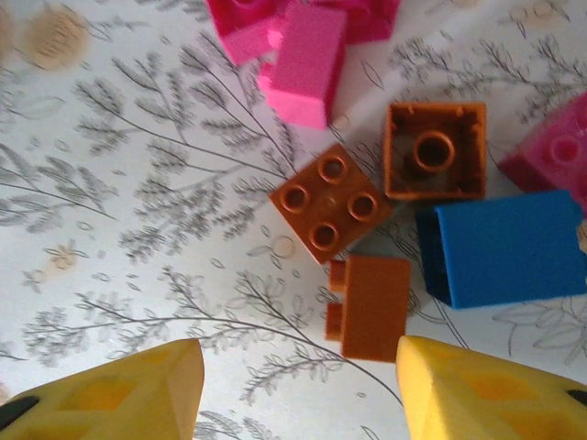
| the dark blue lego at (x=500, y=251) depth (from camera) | 4.1 inches. |
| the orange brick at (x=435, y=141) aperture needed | 1.3 inches. |
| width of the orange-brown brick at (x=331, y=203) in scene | 1.2 inches. |
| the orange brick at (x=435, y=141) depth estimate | 4.7 inches. |
